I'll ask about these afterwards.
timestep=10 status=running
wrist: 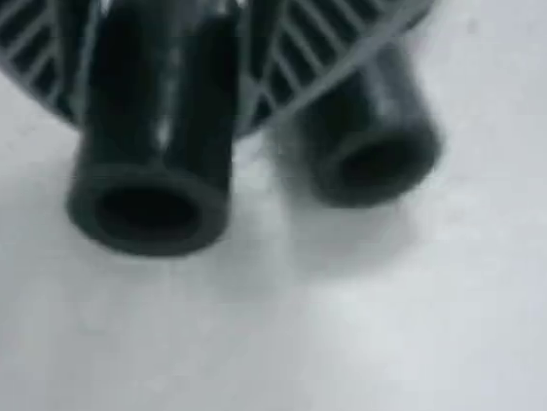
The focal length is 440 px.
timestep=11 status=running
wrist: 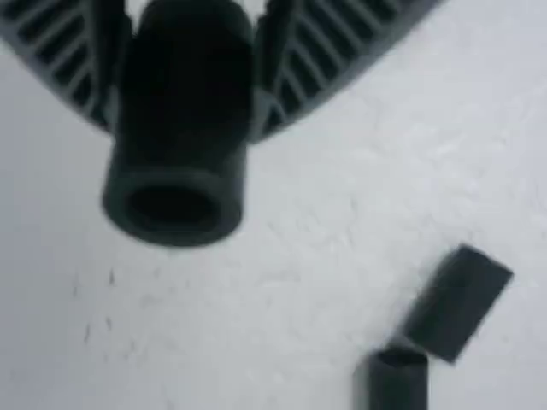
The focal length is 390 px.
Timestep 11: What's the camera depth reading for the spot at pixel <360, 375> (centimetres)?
20.3 centimeters
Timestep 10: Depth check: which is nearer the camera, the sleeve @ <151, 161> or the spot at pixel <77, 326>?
the sleeve @ <151, 161>
